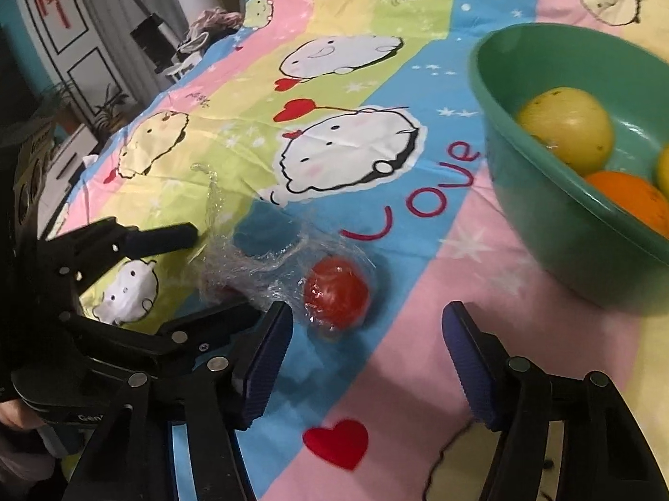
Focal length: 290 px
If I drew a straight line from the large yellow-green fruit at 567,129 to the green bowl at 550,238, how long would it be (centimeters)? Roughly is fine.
7 cm.
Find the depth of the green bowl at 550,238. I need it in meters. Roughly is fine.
0.10 m.
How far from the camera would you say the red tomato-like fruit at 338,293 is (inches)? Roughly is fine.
5 in.
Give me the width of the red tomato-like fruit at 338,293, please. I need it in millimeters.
27 mm.
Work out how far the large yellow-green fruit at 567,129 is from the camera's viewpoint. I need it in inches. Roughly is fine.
5 in.
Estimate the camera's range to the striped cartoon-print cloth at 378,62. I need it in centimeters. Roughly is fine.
29 cm.
